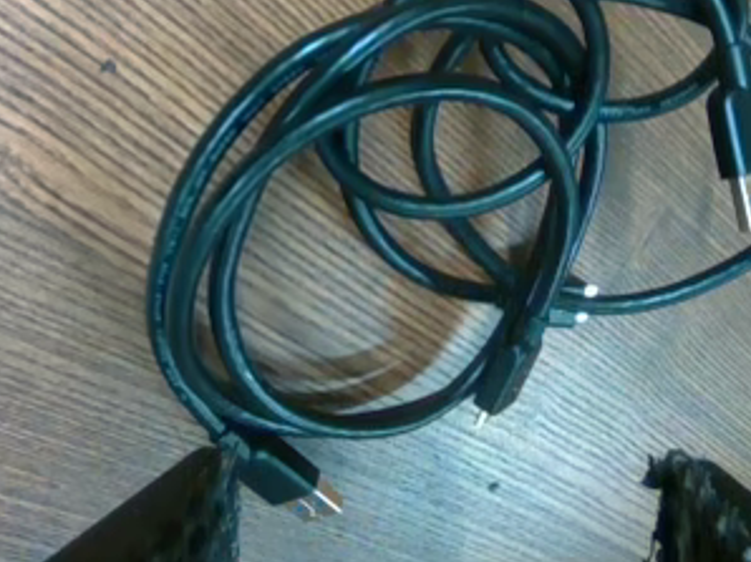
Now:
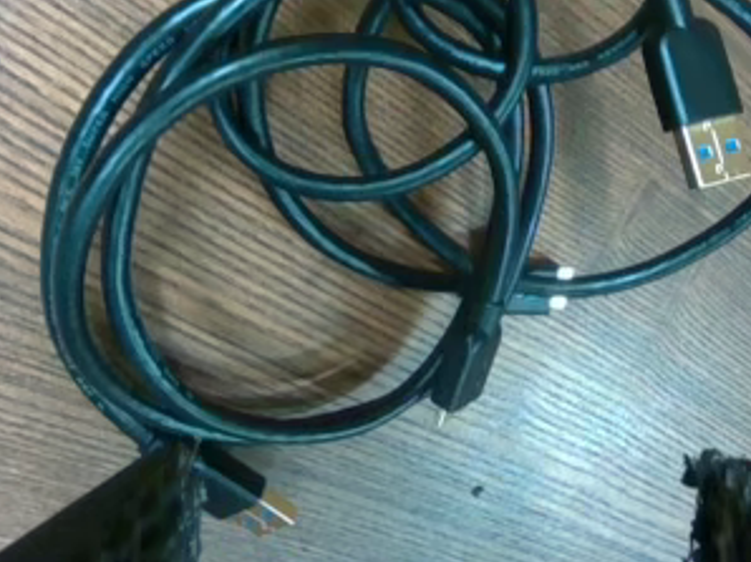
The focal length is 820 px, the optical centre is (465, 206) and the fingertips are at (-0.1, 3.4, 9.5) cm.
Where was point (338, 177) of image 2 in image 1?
[410, 195]
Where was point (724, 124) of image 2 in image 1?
out of view
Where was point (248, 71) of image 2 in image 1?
[373, 103]
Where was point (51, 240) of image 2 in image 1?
[164, 248]
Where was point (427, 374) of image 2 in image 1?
[469, 379]
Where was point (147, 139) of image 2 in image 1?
[273, 164]
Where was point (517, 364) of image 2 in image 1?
[539, 371]
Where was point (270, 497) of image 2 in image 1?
[322, 486]
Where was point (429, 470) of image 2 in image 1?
[454, 465]
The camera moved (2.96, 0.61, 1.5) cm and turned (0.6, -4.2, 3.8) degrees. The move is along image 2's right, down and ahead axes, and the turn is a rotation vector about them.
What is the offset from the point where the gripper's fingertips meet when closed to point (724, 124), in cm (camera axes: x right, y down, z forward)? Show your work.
Same point in image 1: out of view, so can't triangulate
Depth by eye ≈ 15.5 cm
Right of the camera = (x - centre x) · depth / focal length = (724 - 465) · 15.5 / 820 = 4.9 cm
Down from the camera = (y - centre y) · depth / focal length = (124 - 206) · 15.5 / 820 = -1.6 cm
From the fingertips = (right, down, depth) - fingertips = (4.9, -1.6, 15.5) - (-0.1, 3.4, 9.5) = (5.0, -5.0, 6.0) cm
Between the fingers? no
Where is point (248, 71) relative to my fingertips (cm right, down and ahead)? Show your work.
Same point in image 1: (373, 103)
Lens distortion: small
Corrected for the turn = (373, 103) rotated by (-0.6, 4.2, -3.8) degrees = (427, 117)
Parallax in x = 427 - 248 = 179 px
Pixels from centre = 427 - 465 = -38 px
Depth = (focal length · move right - pixels from centre · move ahead) / parallax = (820 · 2.96 - (-38) · 1.5) / 179 = (2427.2 - (-57)) / 179 = 2484.2 / 179 = 13.9 cm
Right of the camera = (x - centre x) · depth / focal length = (248 - 465) · 13.9 / 820 = -3.7 cm
Down from the camera = (y - centre y) · depth / focal length = (71 - 206) · 13.9 / 820 = -2.3 cm
From the fingertips = (right, down, depth) - fingertips = (-3.7, -2.3, 13.9) - (-0.1, 3.4, 9.5) = (-3.6, -5.7, 4.4) cm
Between the fingers? no
